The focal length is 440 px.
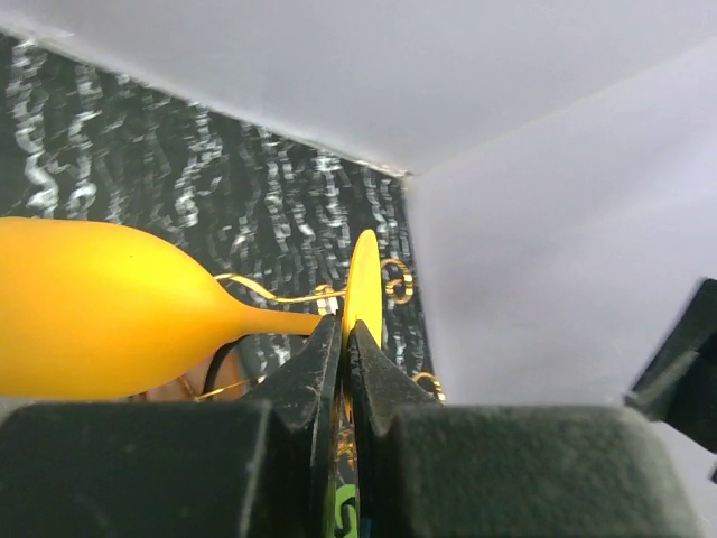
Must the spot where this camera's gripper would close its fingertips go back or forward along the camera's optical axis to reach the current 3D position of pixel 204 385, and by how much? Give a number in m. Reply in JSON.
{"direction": "forward", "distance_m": 0.355}

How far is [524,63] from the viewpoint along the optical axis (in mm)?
727

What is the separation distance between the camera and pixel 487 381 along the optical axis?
885 mm

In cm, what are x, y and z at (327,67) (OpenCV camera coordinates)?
(-3.5, -31.2, 66.9)

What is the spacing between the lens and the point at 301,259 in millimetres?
734

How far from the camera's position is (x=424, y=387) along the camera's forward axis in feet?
2.928

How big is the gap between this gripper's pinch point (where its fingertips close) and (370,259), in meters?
0.029

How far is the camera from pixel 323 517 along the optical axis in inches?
2.79

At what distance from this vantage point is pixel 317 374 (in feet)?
0.308

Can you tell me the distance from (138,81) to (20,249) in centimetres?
52.8

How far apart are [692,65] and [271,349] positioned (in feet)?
2.662

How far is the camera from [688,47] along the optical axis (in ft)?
2.309

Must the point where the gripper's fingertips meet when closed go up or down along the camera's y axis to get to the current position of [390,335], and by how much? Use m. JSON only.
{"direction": "down", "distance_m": 0.104}

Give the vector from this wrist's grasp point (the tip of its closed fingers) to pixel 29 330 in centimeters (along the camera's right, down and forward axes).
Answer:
(-11.5, 0.2, 0.8)

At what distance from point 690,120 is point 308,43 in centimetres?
61.5

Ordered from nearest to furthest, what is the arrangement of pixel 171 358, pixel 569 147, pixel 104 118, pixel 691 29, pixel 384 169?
pixel 171 358 → pixel 104 118 → pixel 691 29 → pixel 569 147 → pixel 384 169

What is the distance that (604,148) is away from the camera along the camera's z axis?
2.562ft

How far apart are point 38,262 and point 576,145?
882 mm

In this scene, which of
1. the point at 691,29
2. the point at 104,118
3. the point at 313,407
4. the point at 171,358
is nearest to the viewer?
the point at 313,407

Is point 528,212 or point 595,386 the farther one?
point 528,212

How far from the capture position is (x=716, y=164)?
663 millimetres

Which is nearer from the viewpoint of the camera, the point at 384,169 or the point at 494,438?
the point at 494,438

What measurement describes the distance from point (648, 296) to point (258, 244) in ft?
2.064

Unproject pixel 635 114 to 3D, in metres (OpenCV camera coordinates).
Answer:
(0.496, -0.273, 0.754)

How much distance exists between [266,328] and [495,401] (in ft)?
2.637

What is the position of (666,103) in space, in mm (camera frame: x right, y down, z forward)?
(526, -281, 723)

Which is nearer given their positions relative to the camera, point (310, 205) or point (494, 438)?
point (494, 438)
